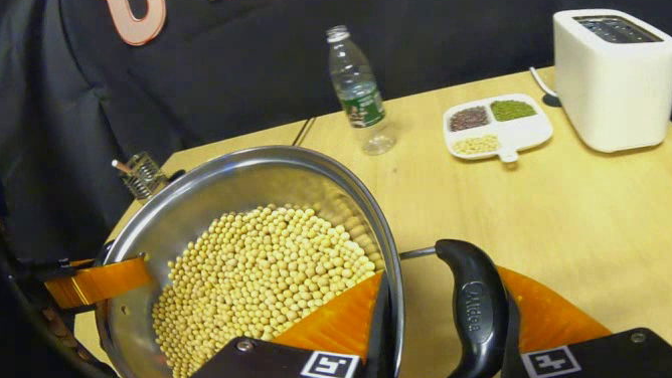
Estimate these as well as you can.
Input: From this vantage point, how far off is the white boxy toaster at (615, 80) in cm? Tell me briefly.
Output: About 21.7 cm from the camera.
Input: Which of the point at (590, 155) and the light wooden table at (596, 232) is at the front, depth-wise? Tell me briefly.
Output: The light wooden table at (596, 232) is closer to the camera.
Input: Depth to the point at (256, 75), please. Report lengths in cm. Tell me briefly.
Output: It's 73.3 cm away.
